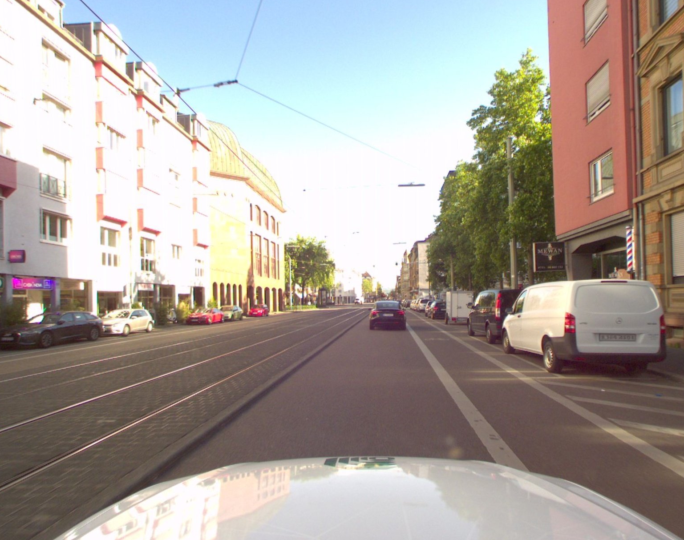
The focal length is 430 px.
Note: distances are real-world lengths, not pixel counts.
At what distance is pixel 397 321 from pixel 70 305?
818 inches

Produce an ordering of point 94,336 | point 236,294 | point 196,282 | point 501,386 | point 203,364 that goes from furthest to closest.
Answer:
point 236,294 > point 196,282 > point 94,336 > point 203,364 > point 501,386

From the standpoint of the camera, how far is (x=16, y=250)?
2021cm

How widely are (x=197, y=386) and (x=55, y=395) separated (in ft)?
7.30

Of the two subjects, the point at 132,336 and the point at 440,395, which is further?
the point at 132,336

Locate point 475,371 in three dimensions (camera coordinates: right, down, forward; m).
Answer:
(2.87, 2.15, 9.03)

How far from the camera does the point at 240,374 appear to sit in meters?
8.63

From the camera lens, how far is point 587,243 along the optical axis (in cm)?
1687

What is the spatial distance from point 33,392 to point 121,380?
139cm

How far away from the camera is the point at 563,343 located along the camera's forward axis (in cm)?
804

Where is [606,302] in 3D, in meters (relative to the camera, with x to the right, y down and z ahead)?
(4.95, 0.61, 7.90)

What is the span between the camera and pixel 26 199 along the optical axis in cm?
2098

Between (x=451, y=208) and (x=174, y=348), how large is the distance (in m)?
32.6

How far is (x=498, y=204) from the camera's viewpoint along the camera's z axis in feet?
94.7

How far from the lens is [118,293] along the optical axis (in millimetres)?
27864

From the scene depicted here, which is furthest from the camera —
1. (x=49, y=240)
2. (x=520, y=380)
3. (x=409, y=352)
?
(x=49, y=240)

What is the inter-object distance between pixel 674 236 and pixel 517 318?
5.64 metres

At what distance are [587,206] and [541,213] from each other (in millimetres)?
9020

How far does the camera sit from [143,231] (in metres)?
30.7

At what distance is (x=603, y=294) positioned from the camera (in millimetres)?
7944

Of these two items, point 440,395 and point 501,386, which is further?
point 501,386

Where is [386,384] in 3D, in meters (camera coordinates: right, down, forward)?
(0.81, 2.06, 7.69)

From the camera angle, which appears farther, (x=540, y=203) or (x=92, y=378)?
(x=540, y=203)
